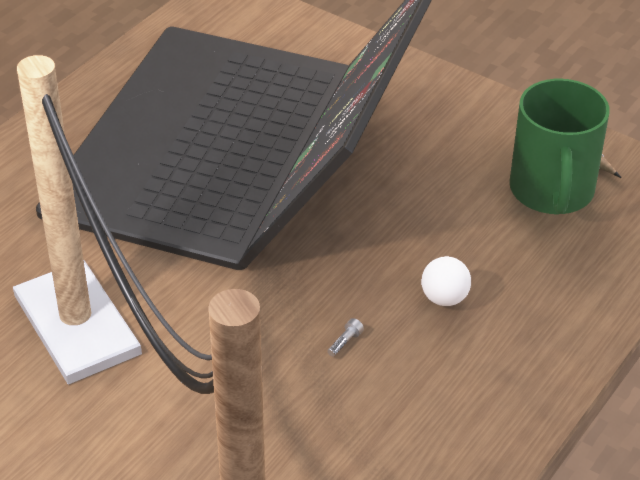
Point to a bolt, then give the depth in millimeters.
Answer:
[350,332], 1240 millimeters

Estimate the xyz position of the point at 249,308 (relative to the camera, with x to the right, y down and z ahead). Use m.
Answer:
(-0.041, 0.040, 0.853)

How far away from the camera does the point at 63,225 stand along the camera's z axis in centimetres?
115.9

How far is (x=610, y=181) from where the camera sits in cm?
139.7

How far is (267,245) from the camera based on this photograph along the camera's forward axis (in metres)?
1.331

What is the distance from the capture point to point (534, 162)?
1.332 meters

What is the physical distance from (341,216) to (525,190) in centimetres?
17.2

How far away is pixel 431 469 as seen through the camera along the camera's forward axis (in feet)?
3.776

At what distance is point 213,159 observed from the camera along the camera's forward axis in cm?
139.7

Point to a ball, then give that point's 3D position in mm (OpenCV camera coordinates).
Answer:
(446, 281), at (108, 35, 1248)

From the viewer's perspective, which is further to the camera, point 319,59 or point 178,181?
point 319,59

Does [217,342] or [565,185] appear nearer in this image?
[217,342]

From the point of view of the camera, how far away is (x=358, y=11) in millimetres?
2702

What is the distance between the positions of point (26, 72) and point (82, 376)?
27.9 cm

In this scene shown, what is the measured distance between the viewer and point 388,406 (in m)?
1.197

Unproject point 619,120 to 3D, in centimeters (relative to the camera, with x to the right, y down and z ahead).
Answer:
(50.6, -20.2, 247.9)

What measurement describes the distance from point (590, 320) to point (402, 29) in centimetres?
30.4

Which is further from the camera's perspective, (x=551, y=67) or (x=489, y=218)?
(x=551, y=67)

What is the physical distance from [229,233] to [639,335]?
37.2 centimetres
